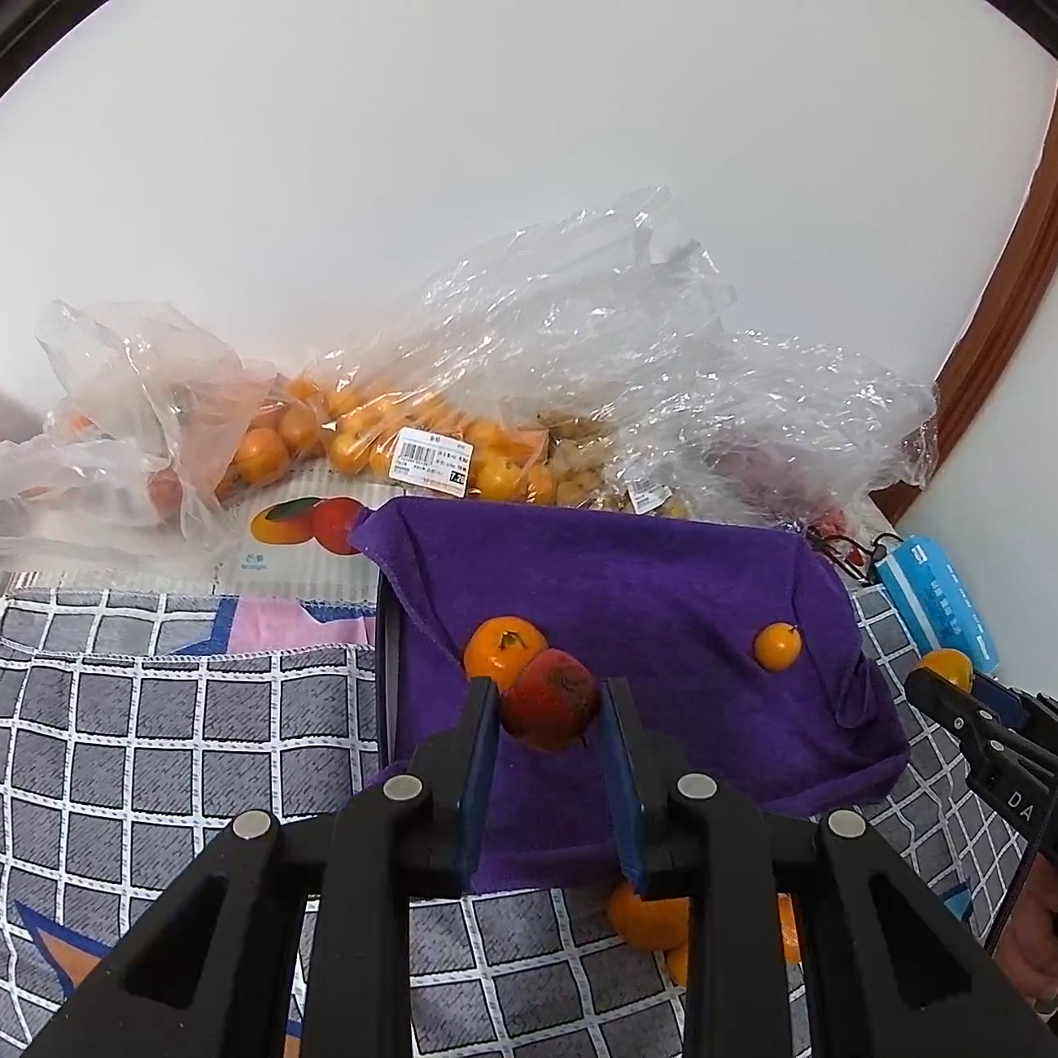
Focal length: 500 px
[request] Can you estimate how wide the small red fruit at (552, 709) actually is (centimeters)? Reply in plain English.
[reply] The small red fruit at (552, 709) measures 2.1 centimeters across.
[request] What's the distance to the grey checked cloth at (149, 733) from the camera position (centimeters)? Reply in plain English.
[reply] Looking through the camera, the grey checked cloth at (149, 733) is about 18.1 centimeters away.
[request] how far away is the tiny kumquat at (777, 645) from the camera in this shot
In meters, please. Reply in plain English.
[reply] Relative to the camera, the tiny kumquat at (777, 645) sits at a depth of 0.301 meters.
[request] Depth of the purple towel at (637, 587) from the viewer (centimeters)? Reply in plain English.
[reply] The purple towel at (637, 587) appears at a camera distance of 33.3 centimeters.
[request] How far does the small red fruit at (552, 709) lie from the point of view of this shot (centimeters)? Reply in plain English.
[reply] The estimated depth of the small red fruit at (552, 709) from the camera is 11.1 centimeters.
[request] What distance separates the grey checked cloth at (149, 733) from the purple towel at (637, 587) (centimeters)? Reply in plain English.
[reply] The direct distance between the grey checked cloth at (149, 733) and the purple towel at (637, 587) works out to 30.8 centimeters.
